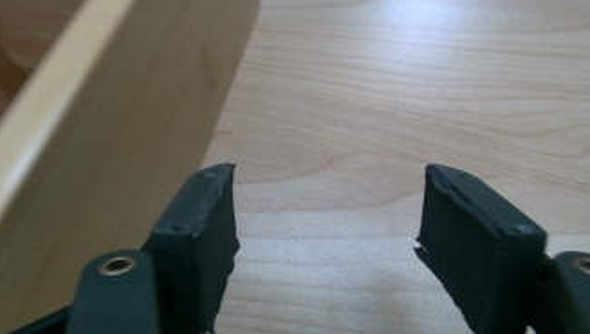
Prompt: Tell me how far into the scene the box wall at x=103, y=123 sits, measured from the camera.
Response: Roughly 0.098 m.

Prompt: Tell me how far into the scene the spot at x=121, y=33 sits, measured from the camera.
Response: Roughly 0.099 m.

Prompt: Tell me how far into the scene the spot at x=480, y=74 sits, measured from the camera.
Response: Roughly 0.175 m.

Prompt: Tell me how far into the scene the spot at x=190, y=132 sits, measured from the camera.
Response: Roughly 0.146 m.

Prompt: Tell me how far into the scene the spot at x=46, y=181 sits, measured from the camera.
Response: Roughly 0.082 m.

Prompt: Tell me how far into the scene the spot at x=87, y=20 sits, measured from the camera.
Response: Roughly 0.096 m.

